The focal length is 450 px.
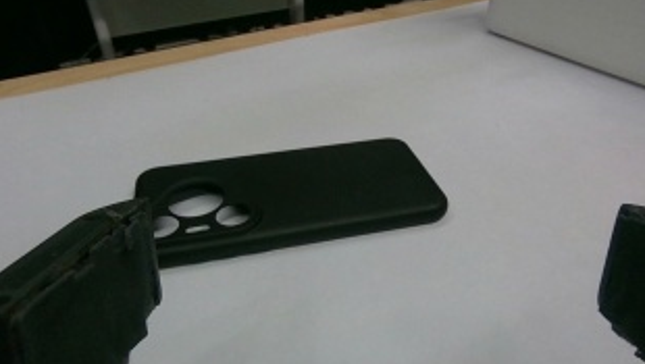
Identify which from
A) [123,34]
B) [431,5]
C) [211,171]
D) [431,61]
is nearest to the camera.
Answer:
[211,171]

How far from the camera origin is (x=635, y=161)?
0.29 meters

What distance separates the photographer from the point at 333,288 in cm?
20.5

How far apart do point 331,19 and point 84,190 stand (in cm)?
42.4

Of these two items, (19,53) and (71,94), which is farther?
(19,53)

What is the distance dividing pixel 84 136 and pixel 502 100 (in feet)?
1.03

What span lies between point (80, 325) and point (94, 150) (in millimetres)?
260

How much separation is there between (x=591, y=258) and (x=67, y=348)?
23.1 centimetres

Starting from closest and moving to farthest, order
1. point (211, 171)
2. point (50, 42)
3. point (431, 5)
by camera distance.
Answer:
point (211, 171) → point (431, 5) → point (50, 42)

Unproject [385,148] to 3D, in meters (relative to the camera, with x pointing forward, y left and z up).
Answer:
(0.285, -0.040, 0.021)

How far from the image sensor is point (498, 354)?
176 millimetres

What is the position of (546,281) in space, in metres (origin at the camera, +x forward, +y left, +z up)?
(0.207, -0.105, -0.047)

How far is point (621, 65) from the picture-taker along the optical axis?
389mm

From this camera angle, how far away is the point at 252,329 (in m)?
0.19

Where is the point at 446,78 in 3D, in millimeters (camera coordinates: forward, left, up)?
(397, -109, 91)

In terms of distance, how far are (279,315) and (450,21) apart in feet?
1.47

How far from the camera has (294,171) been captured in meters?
0.26

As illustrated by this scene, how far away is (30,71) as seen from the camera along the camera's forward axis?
1561 millimetres

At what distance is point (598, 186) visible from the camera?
10.57 inches

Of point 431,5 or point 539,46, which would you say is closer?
point 539,46

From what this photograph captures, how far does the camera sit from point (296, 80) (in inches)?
15.47

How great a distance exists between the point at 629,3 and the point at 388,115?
227 mm

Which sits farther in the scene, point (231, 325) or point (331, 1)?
point (331, 1)
